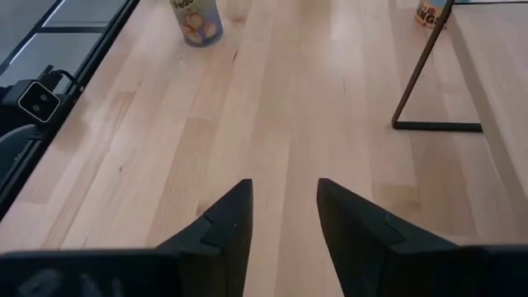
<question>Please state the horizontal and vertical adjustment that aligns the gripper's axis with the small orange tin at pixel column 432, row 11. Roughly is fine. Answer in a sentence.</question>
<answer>Shift 24cm to the right and 11cm up.</answer>
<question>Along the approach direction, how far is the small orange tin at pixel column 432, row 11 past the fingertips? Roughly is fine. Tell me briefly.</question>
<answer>Something like 34cm.</answer>
